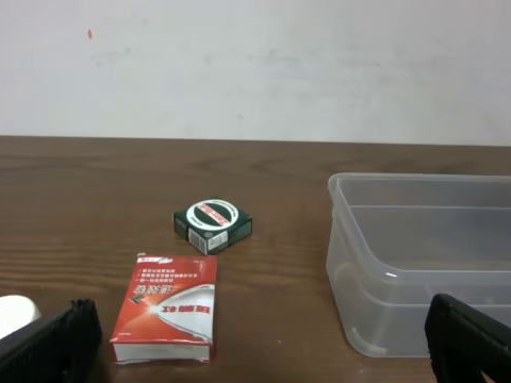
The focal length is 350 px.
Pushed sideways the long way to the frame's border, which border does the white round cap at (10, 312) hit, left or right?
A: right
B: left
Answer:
A
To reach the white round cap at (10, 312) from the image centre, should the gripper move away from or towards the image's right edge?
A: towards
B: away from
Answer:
B
